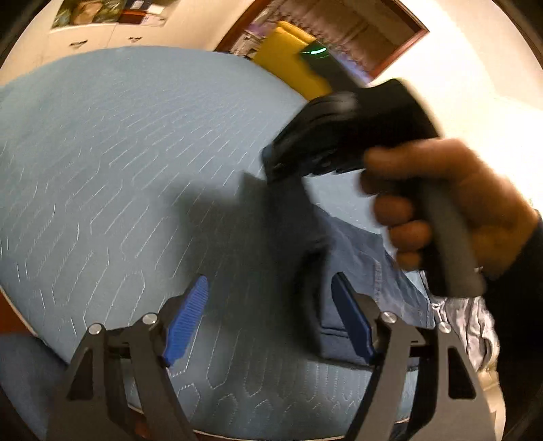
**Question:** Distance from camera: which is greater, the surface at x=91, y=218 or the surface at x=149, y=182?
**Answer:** The surface at x=149, y=182

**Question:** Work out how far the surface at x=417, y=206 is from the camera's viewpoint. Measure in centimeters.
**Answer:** 10.5 cm

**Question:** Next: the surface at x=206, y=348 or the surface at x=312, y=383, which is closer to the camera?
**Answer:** The surface at x=206, y=348

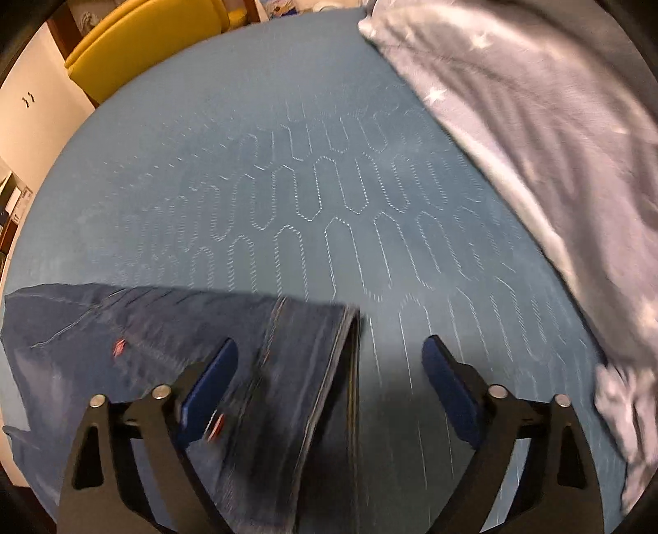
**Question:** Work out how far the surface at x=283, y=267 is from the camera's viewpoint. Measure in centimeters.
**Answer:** 18.0 cm

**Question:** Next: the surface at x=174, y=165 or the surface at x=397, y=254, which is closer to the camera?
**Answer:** The surface at x=397, y=254

